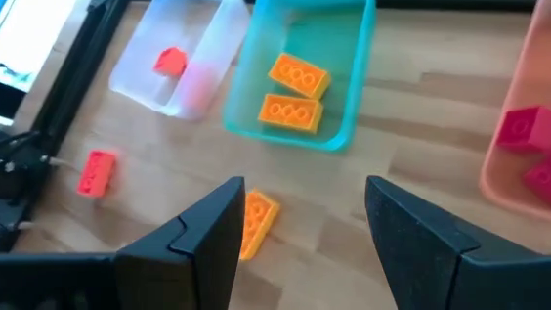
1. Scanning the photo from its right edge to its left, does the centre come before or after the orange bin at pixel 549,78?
After
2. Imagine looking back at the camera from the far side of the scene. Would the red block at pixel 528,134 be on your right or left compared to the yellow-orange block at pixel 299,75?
Left
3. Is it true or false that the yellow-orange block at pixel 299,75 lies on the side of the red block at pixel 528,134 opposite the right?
True
